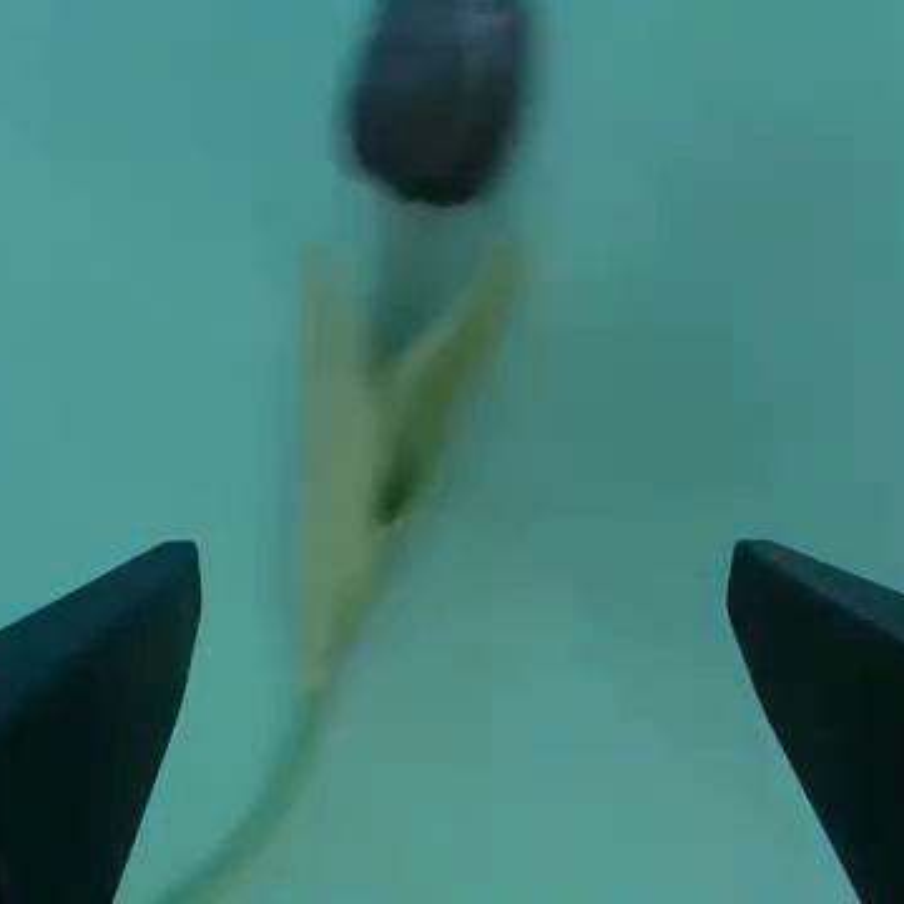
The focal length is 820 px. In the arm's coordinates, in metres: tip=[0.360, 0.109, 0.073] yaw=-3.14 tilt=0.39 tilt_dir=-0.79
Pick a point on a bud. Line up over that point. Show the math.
Bud: at (438, 94)
Where the gripper would land: (552, 505)
Gap right in the picture ≈ -0.019 m
Gap up in the picture ≈ 0.080 m
Picture right, in the arm's axes = (cos(yaw), sin(yaw)) = (cos(-3.14), sin(-3.14)) = (-1.000, -0.002)
Picture up, in the arm's axes = (-sin(yaw), cos(yaw)) = (0.002, -1.000)
Move = gap right × picture right + gap up × picture up = -0.019 × (-1.000, -0.002) + 0.080 × (0.002, -1.000) = (0.019, -0.080) m
Goal = tip + move = (0.360, 0.109) + (0.019, -0.080) = (0.379, 0.029) m
Distance to move = √(0.019² + (-0.080)²) = 0.082 m
Lined up before the move (within 0.02 m)? 0.082 ≥ 0.02, so no
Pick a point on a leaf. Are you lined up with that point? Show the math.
Leaf: at (390, 430)
Where the gripper would land: (552, 505)
Gap right in the picture ≈ -0.034 m
Gap up in the picture ≈ 0.017 m
Picture right, in the arm's axes = (cos(yaw), sin(yaw)) = (cos(-3.14), sin(-3.14)) = (-1.000, -0.002)
Picture up, in the arm's axes = (-sin(yaw), cos(yaw)) = (0.002, -1.000)
Move = gap right × picture right + gap up × picture up = -0.034 × (-1.000, -0.002) + 0.017 × (0.002, -1.000) = (0.034, -0.017) m
Goal = tip + move = (0.360, 0.109) + (0.034, -0.017) = (0.394, 0.092) m
Distance to move = √(0.034² + (-0.017)²) = 0.038 m
Lined up (within 0.02 m)? 0.038 ≥ 0.02, so no
